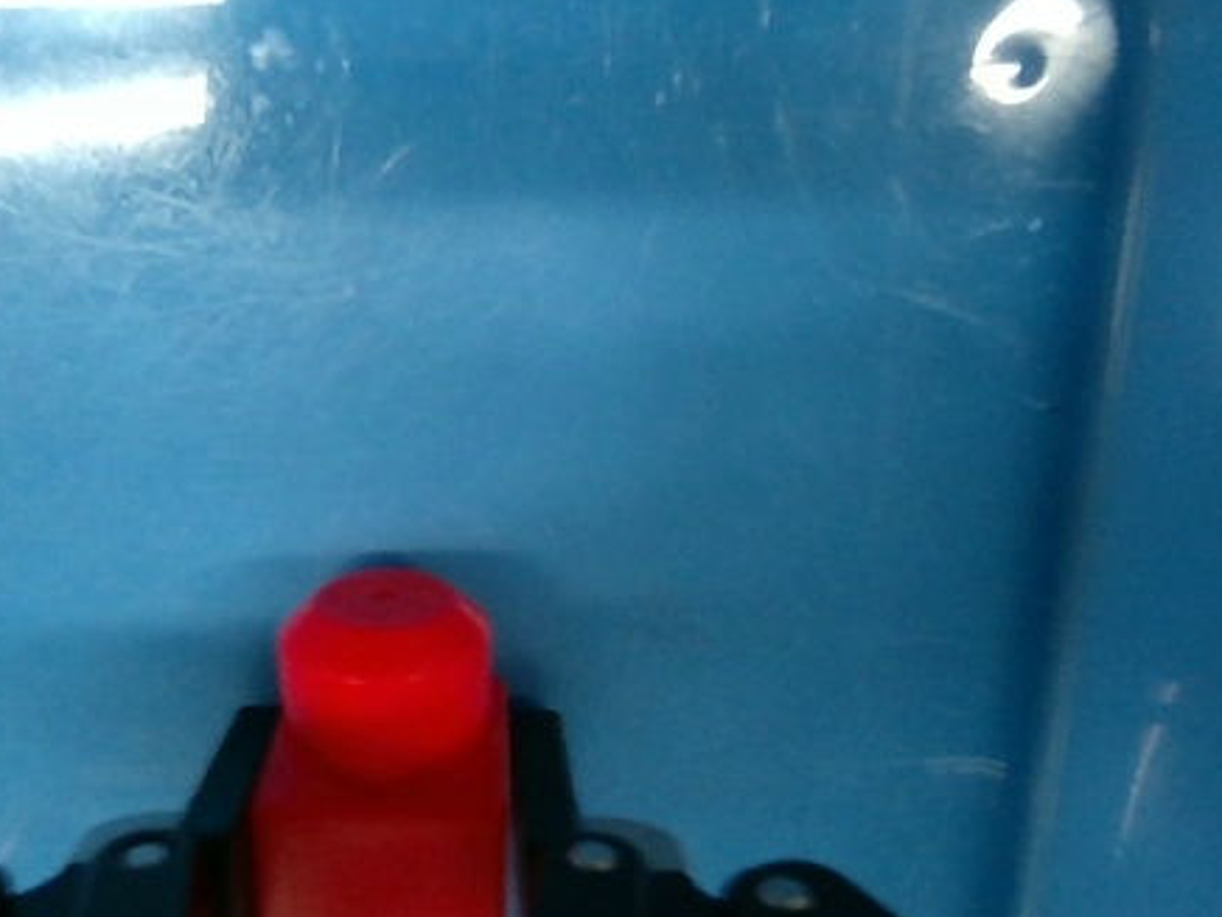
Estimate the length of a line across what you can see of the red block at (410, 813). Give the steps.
Actual span ~ 3.0 cm
Opposite edges: (256, 813), (505, 813)
Span in the image = 505 - 256 = 249 px
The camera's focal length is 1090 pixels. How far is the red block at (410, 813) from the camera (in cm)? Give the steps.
Depth = focal length * actual span / span in the image = 1090 * 3.0 / 249 = 13.1 cm
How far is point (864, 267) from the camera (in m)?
0.139
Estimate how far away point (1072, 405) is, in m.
0.143
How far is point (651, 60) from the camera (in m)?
0.132
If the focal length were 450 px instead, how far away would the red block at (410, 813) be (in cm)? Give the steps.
Depth = focal length * actual span / span in the image = 450 * 3.0 / 249 = 5.4 cm
